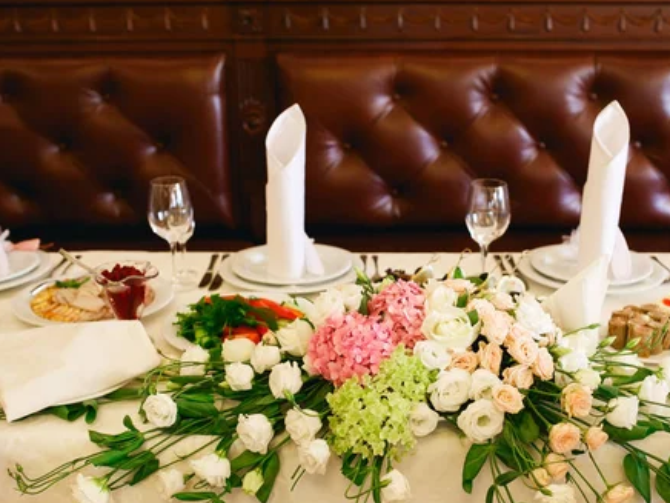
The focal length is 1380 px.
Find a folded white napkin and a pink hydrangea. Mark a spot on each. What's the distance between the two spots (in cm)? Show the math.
Folded white napkin: pixel (62, 363), depth: about 191.6 cm
Pink hydrangea: pixel (349, 346), depth: about 180.2 cm
Gap in the image plane: about 40.2 cm
Depth gap = 191.6 - 180.2 = 11.4 cm
Straight-line distance = sqrt(gap in the image plane^2 + depth gap^2) = sqrt(40.2^2 + 11.4^2) = 41.8 cm
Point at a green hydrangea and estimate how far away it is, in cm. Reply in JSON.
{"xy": [378, 408], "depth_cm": 176.2}
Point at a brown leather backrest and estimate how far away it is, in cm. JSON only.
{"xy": [541, 131], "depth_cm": 334.3}
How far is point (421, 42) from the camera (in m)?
3.394
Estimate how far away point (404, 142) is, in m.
3.331
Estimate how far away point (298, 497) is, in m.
1.879
